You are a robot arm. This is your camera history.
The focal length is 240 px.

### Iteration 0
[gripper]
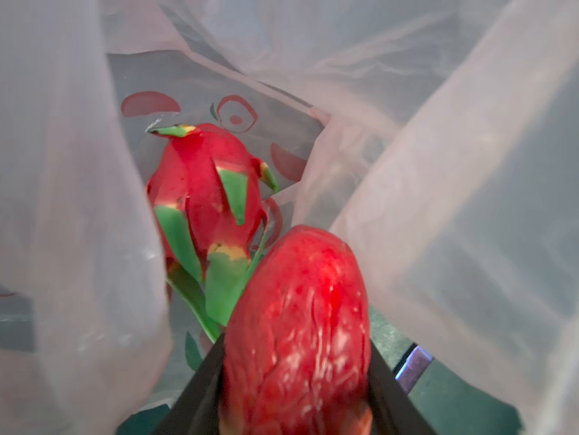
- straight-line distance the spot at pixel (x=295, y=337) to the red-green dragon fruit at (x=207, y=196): 0.12 meters.
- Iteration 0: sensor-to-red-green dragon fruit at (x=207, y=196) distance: 0.17 meters.
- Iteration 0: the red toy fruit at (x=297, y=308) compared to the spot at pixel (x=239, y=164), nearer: The red toy fruit at (x=297, y=308).

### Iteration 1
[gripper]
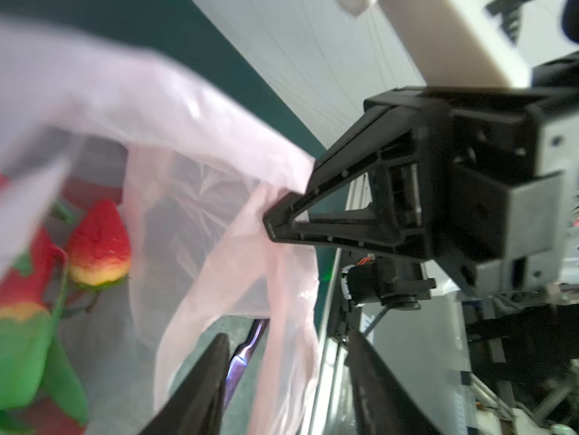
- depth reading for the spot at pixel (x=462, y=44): 0.09 meters.
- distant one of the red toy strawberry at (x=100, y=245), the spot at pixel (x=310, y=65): The spot at pixel (x=310, y=65).
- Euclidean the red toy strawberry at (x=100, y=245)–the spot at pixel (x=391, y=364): 0.52 meters.

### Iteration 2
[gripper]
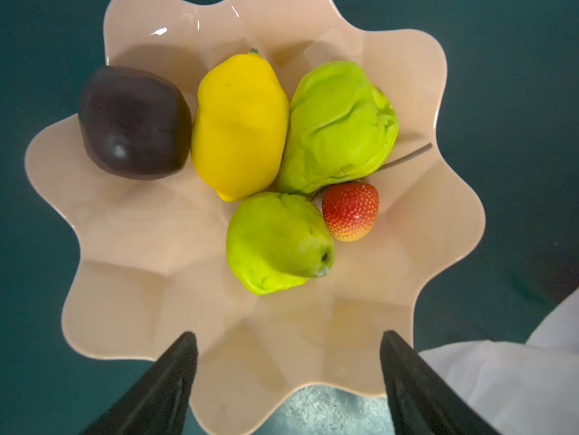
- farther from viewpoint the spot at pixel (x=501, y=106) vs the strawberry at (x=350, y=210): The spot at pixel (x=501, y=106).

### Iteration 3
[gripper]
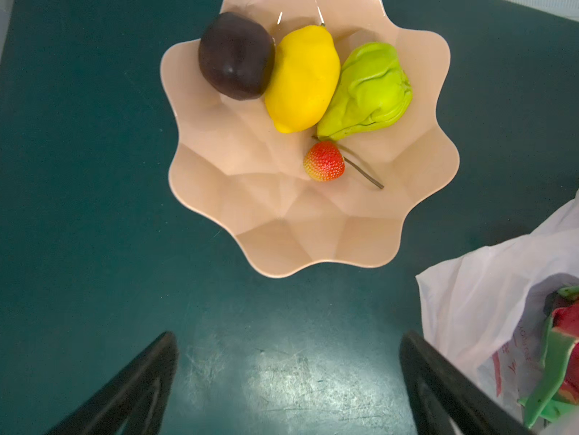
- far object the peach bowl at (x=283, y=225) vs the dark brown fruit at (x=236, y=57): The peach bowl.
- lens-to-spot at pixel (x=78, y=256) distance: 0.25 meters.
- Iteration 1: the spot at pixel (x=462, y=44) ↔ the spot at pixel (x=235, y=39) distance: 0.49 meters.
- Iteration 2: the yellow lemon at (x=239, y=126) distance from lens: 0.14 meters.
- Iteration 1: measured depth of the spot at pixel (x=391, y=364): 0.49 meters.
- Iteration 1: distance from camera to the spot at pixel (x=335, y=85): 0.50 meters.
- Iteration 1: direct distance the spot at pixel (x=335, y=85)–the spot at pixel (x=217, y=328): 0.47 meters.
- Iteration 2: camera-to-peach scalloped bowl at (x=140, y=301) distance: 0.16 meters.
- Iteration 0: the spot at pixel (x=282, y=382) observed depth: 0.07 meters.
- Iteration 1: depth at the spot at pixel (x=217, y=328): 0.29 meters.
